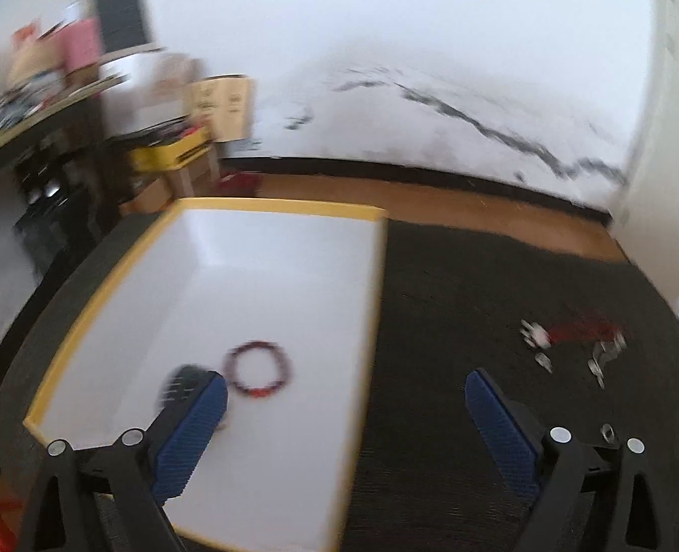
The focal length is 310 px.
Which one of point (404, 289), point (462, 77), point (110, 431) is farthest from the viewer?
point (462, 77)

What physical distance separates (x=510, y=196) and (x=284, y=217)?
5.326 ft

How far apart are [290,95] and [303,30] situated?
358 millimetres

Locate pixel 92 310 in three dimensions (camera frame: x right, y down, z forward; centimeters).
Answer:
(-22.3, 2.9, 20.9)

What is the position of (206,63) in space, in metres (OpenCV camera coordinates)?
(-0.708, -1.140, 1.233)

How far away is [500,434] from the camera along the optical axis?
7.5 centimetres

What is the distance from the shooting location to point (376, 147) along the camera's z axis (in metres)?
1.490

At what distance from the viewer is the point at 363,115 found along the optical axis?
139.0 cm

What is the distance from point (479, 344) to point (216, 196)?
55.65 inches

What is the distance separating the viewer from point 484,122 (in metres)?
1.297

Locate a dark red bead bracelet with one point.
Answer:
[258, 370]

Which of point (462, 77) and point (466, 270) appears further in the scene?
point (462, 77)

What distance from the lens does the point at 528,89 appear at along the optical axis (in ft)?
3.651

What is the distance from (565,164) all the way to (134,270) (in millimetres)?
1940

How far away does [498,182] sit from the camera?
147.9 centimetres

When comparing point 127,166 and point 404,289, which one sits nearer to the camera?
point 404,289

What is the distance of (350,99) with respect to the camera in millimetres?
1338

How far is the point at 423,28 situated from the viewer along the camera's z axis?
1.037 m
